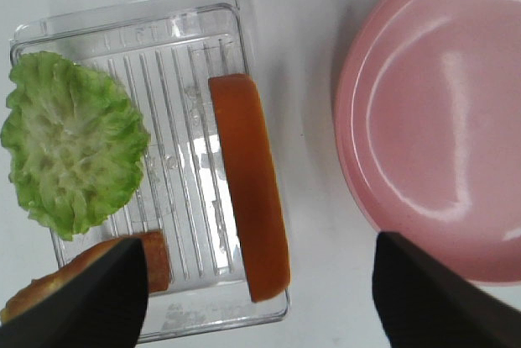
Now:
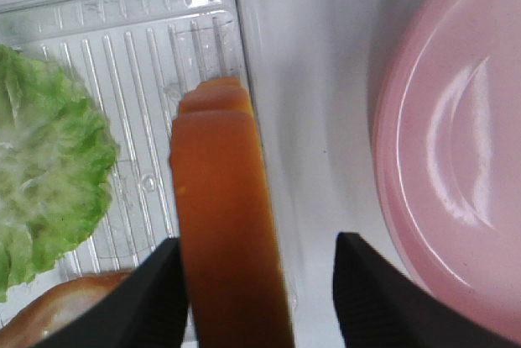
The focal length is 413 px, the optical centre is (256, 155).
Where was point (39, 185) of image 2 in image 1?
[91, 162]
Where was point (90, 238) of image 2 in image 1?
[125, 206]
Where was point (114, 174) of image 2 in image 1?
[146, 155]
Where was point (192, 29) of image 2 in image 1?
[204, 48]
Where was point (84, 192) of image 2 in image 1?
[123, 169]
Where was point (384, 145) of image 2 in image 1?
[343, 125]
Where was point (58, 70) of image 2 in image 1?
[106, 78]
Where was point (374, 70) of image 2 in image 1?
[336, 74]
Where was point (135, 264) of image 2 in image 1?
[160, 225]
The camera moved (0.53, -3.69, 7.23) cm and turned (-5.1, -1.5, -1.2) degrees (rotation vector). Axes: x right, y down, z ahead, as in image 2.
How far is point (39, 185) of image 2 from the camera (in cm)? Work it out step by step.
In image 1: (91, 162)
Lens distortion: small
Without the rotation = (91, 162) rotated by (5.1, 1.5, 1.2) degrees = (103, 122)
Shift in x = 103 - 39 = 64 px
Pixels from centre = 103 - 256 = -153 px
Depth = (focal length * move right - pixels from centre * move ahead) / shift = (413 * 0.53 - (-153) * 7.23) / 64 = (218.89 - (-1106.19)) / 64 = 1325.08 / 64 = 20.7 cm
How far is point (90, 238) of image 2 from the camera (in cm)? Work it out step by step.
In image 1: (125, 206)
Lens distortion: small
Without the rotation = (125, 206) rotated by (5.1, 1.5, 1.2) degrees = (137, 166)
Shift in y = 166 - 238 = -72 px
Pixels from centre = 166 - 155 = 11 px
Depth = (focal length * move down - pixels from centre * move ahead) / shift = (413 * (-3.69) - 11 * 7.23) / (-72) = (-1523.97 - 79.53) / (-72) = -1603.5 / (-72) = 22.3 cm
